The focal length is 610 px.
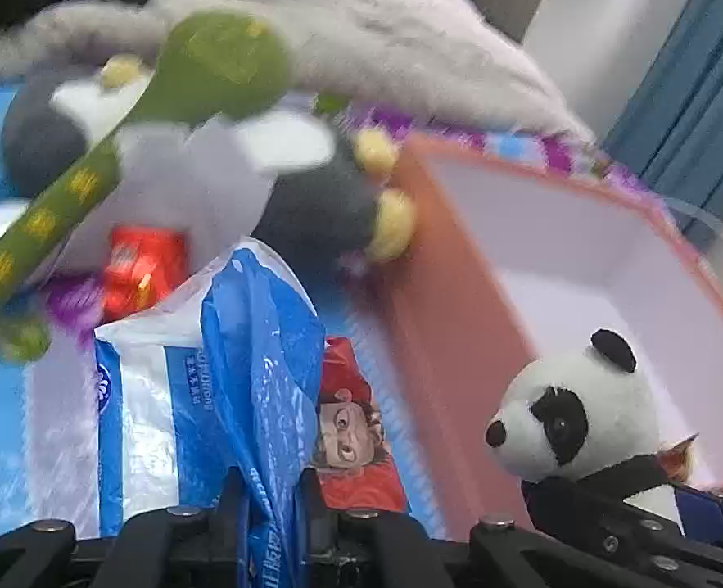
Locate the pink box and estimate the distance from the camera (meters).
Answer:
[447,334], 0.398 meters

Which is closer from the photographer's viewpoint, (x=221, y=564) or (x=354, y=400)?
(x=221, y=564)

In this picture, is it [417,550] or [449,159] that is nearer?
[417,550]

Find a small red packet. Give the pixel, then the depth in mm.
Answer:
(144, 264), 388 mm

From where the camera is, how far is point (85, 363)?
0.345 meters

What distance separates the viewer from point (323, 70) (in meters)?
0.680

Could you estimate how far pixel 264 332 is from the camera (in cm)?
15.2

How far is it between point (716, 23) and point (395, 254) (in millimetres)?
2329

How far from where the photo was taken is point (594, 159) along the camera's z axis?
0.986 m

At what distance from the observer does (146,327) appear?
0.533 ft

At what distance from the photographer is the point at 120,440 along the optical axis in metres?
0.143

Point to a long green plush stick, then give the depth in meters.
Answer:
[46,236], 0.320 meters

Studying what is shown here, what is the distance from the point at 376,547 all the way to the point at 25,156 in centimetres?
39.9

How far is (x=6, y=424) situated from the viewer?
292 mm

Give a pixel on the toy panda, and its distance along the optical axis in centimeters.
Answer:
(574, 420), 18.6 centimeters

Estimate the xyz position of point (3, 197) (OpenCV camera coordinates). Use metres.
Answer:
(-0.275, -0.080, 0.416)

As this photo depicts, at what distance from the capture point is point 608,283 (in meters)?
0.656

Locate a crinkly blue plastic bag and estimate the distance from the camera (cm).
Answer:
[259, 350], 14.8 cm

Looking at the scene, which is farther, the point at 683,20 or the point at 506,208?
the point at 683,20

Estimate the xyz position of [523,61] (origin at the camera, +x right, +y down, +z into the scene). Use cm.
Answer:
(35.2, -48.9, 120.3)

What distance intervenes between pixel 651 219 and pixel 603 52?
5.983 ft

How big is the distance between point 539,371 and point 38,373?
281 millimetres

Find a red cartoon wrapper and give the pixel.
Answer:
(353, 436)
